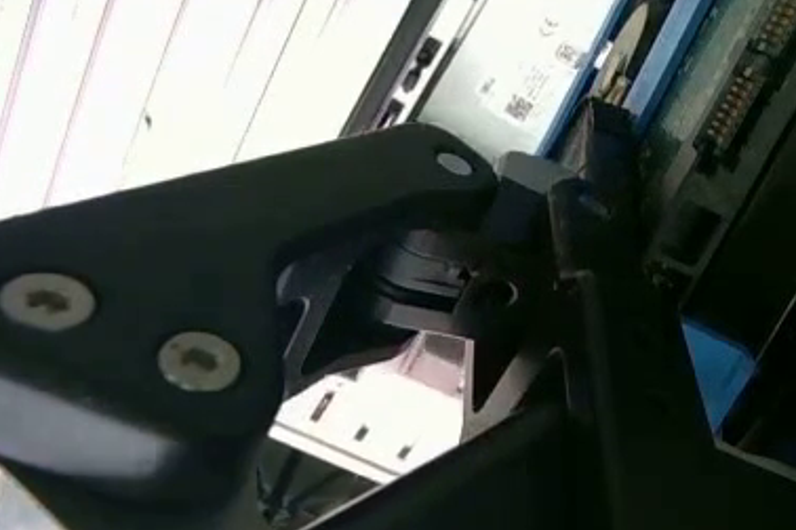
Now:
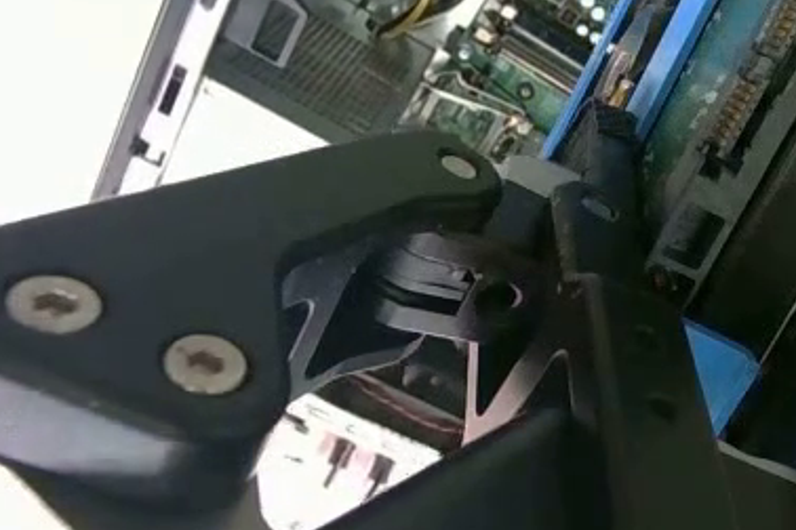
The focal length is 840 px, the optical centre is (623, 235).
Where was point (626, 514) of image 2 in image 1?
on the gripper
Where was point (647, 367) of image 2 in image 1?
on the gripper
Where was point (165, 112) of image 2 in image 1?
out of view
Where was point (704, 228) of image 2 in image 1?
moved
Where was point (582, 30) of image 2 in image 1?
out of view
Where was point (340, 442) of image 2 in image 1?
hidden
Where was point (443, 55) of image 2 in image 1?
out of view
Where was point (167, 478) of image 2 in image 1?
on the gripper
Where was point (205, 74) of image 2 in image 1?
out of view
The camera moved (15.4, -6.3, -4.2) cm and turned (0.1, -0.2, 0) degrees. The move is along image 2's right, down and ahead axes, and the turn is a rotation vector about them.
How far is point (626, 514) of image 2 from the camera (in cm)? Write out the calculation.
Match in image 1: it moves with the camera, so can't triangulate
Depth by eye ≈ 6.7 cm
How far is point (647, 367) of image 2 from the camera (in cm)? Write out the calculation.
Match in image 1: it moves with the camera, so can't triangulate
Depth by eye ≈ 8.5 cm
